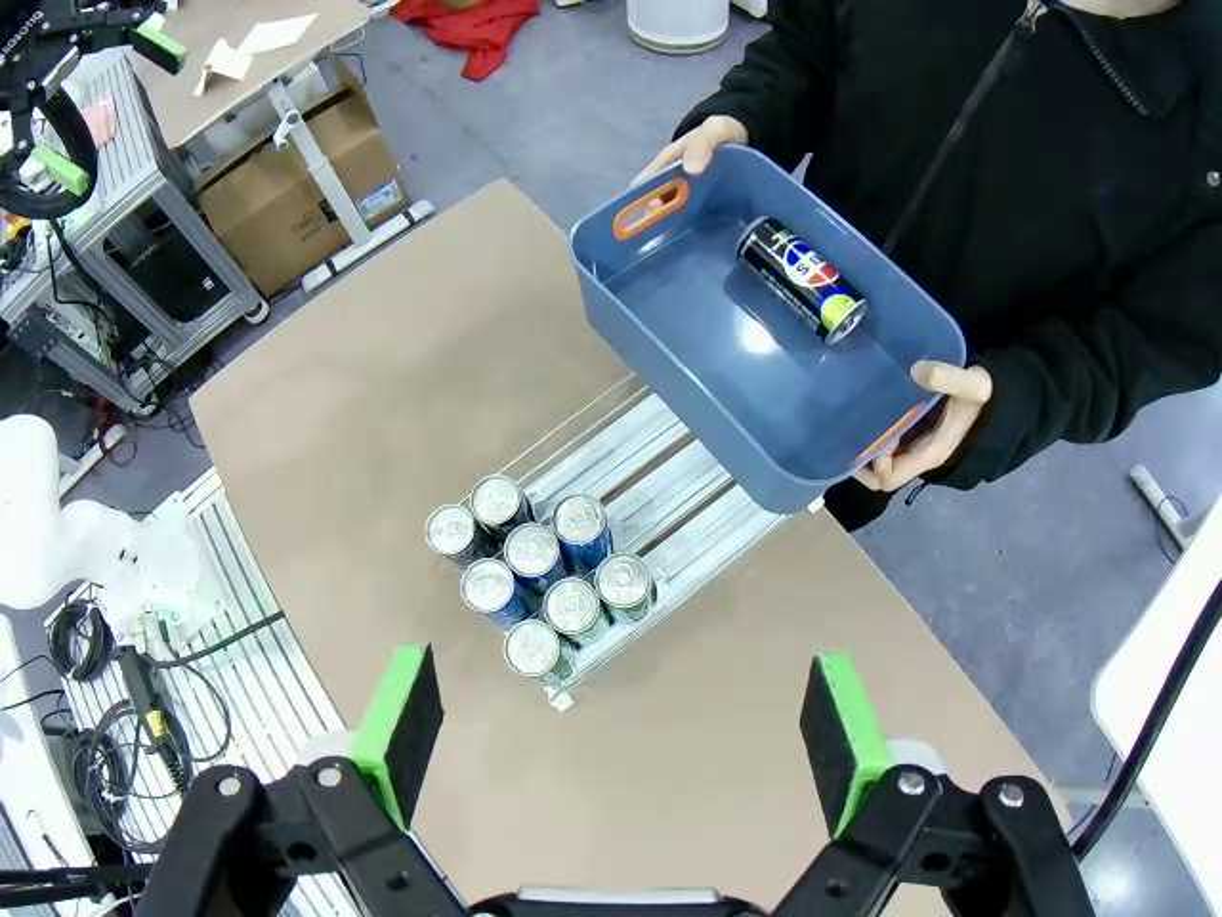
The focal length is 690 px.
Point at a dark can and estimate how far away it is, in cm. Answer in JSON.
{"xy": [531, 545], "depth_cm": 63.8}
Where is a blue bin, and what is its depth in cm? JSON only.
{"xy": [791, 411], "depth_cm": 54.8}
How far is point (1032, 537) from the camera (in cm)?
161.8
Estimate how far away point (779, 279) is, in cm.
54.4
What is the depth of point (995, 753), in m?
0.65
